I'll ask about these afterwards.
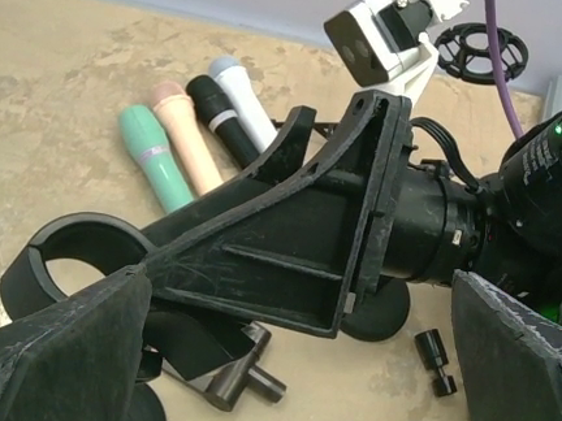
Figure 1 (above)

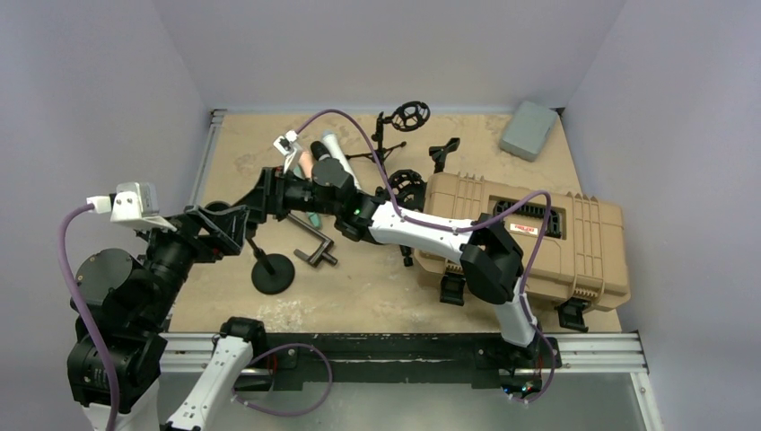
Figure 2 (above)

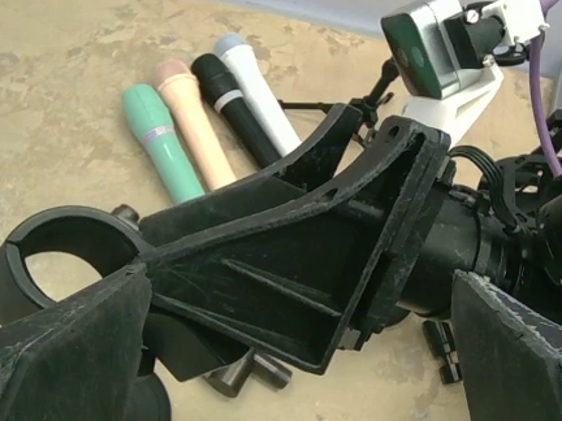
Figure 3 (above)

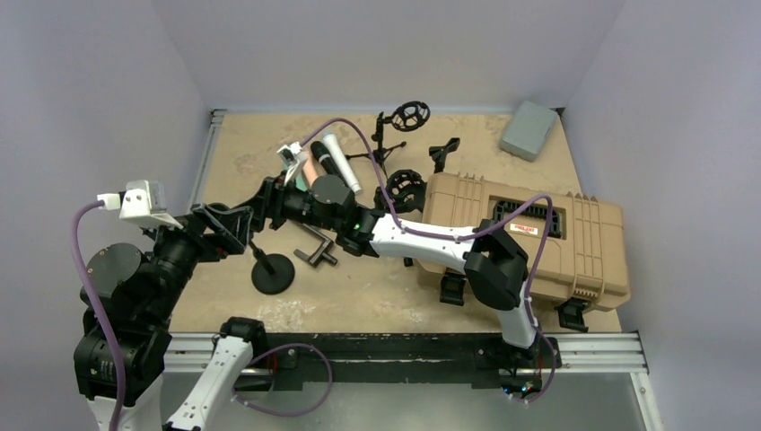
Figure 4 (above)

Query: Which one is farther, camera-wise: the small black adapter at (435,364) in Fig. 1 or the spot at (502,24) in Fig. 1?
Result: The spot at (502,24) in Fig. 1
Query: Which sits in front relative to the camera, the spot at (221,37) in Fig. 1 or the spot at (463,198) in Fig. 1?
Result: The spot at (463,198) in Fig. 1
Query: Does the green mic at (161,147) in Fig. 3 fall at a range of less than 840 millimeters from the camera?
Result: Yes
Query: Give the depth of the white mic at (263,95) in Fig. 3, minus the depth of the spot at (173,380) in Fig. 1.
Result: 142 millimeters
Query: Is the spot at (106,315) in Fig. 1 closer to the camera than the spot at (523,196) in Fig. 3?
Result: Yes
